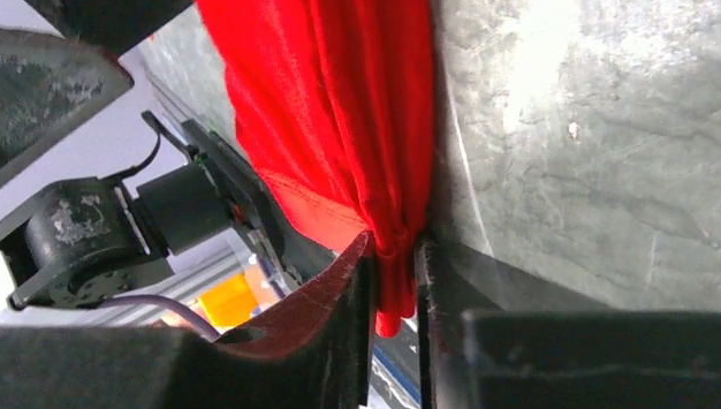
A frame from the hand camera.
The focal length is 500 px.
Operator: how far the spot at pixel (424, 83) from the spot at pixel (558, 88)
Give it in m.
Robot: ~0.034 metres
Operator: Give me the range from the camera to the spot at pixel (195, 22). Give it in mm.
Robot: ~284 millimetres
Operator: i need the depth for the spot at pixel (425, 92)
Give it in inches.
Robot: ~4.2 inches
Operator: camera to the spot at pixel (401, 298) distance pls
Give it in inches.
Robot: ~5.7 inches
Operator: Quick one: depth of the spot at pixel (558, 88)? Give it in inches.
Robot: ~3.1 inches
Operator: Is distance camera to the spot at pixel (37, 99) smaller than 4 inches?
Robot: No
